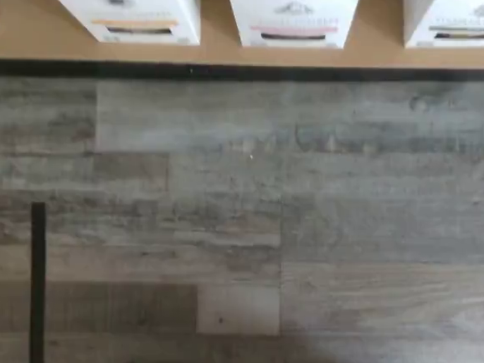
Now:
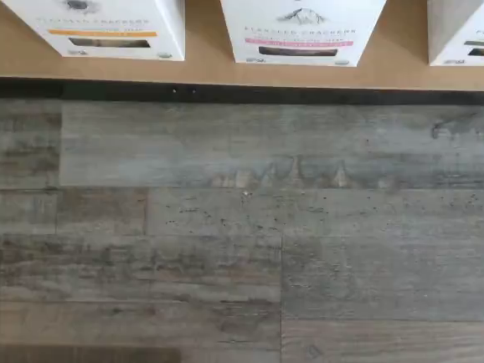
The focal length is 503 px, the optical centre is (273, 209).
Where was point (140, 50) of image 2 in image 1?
[163, 36]
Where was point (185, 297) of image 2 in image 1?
[201, 243]
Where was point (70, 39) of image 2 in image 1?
[107, 28]
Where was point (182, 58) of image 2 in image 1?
[198, 43]
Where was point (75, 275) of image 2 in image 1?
[110, 225]
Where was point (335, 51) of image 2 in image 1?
[323, 36]
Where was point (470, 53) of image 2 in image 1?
[436, 37]
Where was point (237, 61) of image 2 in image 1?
[243, 45]
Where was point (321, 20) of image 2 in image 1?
[310, 11]
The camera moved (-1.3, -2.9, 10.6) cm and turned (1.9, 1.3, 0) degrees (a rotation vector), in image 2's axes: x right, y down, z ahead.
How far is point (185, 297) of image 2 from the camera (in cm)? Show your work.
In image 1: (201, 243)
Lens distortion: small
With the camera's turn undone = (201, 243) rotated by (-1.9, -1.3, 0) degrees = (189, 260)
Disparity in y = 260 − 297 = -37 px
Pixels from centre = 260 − 209 = 51 px
Depth = (focal length × move down − pixels from centre × move ahead) / disparity = (503 × (-2.9) − 51 × 10.6) / (-37) = (-1458.7 − 540.6) / (-37) = -1999.3 / (-37) = 54.0 cm
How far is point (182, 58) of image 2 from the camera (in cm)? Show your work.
In image 1: (198, 43)
Lens distortion: small
With the camera's turn undone = (198, 43) rotated by (-1.9, -1.3, 0) degrees = (187, 61)
Disparity in x = 187 − 182 = 5 px, too small to triangulate
Depth ≈ 49.5 cm
